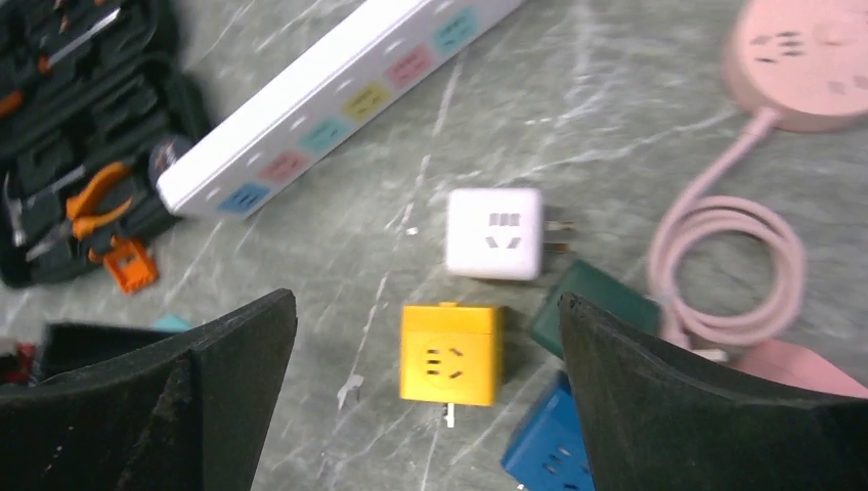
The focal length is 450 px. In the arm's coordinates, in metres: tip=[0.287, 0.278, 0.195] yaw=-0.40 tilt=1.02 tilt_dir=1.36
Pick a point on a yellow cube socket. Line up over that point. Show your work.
Yellow cube socket: pixel (450, 331)
Going straight down, the gripper lands at: (509, 298)
Offset right in the picture ≈ -0.027 m
Offset up in the picture ≈ -0.020 m
Picture right, in the arm's axes = (cos(yaw), sin(yaw)) = (cos(-0.40), sin(-0.40)) = (0.921, -0.389)
Picture up, in the arm's axes = (-sin(yaw), cos(yaw)) = (0.389, 0.921)
Move = offset right * picture right + offset up * picture up = -0.027 * (0.921, -0.389) + (-0.020) * (0.389, 0.921) = (-0.033, -0.008) m
New position = tip + move = (0.287, 0.278) + (-0.033, -0.008) = (0.254, 0.270) m
Length of the move = sqrt((-0.033)^2 + (-0.008)^2) = 0.034 m
Lined up before moving (within 0.02 m)? 0.034 >= 0.02, so no
